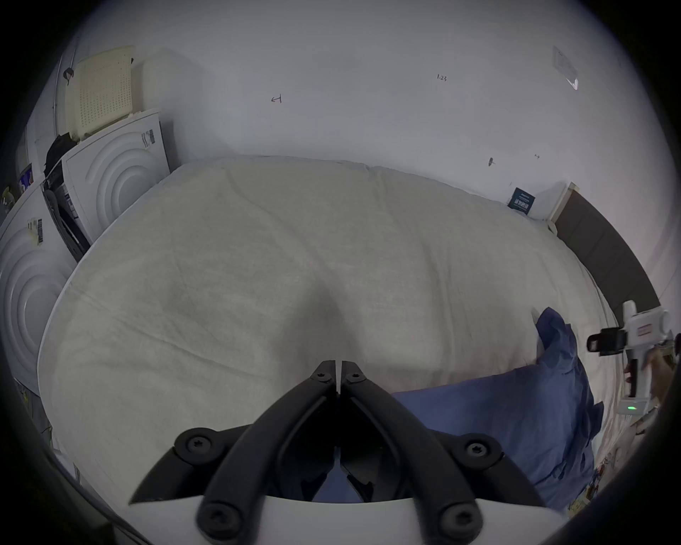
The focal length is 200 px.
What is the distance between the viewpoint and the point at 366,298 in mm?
293

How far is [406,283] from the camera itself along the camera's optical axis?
0.323 metres

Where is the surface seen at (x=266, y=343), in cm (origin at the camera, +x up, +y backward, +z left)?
(-8.6, -23.1, 9.3)

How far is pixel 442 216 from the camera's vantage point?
0.510 metres

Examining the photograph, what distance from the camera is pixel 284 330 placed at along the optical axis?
0.245 metres

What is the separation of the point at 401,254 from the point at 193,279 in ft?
1.224

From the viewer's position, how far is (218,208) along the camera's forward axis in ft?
1.352

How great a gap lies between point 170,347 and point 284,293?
18.7 centimetres

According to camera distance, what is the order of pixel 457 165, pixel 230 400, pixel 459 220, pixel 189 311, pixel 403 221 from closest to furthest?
pixel 230 400 → pixel 189 311 → pixel 403 221 → pixel 459 220 → pixel 457 165

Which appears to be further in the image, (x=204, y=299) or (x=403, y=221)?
(x=403, y=221)

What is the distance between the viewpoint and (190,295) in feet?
0.840

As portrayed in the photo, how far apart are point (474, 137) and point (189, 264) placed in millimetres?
1078

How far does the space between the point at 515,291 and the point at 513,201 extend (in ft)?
2.640

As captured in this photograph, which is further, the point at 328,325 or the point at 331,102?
the point at 331,102

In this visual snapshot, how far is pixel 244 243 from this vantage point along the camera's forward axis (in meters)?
0.340

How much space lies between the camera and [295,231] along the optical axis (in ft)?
1.237

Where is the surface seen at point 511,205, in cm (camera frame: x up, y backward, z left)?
(37.0, -79.6, -92.0)

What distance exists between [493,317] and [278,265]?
38.9cm

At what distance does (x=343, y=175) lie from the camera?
0.610 meters

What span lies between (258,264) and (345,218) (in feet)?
0.697

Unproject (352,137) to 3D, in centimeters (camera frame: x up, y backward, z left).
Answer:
(56.6, -72.0, -4.8)

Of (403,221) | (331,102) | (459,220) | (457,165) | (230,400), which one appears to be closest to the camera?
(230,400)

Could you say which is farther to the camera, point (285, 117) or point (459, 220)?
point (285, 117)
